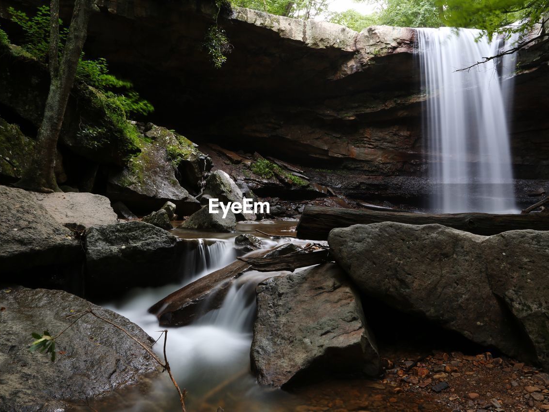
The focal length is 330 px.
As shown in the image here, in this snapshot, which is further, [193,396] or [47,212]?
[47,212]

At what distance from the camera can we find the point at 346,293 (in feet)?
10.6

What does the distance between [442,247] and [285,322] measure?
64.5 inches

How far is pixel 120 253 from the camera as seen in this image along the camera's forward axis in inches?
165

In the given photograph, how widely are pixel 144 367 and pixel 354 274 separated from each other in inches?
82.6

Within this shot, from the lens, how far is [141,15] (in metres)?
10.2

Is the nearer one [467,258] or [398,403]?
[398,403]

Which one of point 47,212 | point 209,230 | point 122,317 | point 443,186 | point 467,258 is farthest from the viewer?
point 443,186

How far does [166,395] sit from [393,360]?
6.44 feet

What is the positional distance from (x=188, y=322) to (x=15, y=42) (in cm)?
1166

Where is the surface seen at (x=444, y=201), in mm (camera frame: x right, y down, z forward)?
(7357, -191, 14124)

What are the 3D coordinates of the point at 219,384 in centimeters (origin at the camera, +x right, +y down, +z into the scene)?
(-48, 157, 295)

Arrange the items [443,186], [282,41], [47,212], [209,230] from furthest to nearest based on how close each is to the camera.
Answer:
1. [443,186]
2. [282,41]
3. [209,230]
4. [47,212]

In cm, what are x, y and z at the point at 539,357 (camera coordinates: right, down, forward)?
(206, 117, 251)

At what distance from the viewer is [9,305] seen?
10.8 feet

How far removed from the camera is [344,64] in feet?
42.4

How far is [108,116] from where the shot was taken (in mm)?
7621

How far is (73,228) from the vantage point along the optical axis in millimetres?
4641

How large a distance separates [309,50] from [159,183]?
7705mm

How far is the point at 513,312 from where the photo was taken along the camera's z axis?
2.66m

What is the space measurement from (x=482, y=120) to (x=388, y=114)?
12.4 ft

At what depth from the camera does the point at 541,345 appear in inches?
98.7

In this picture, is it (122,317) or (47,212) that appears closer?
(122,317)
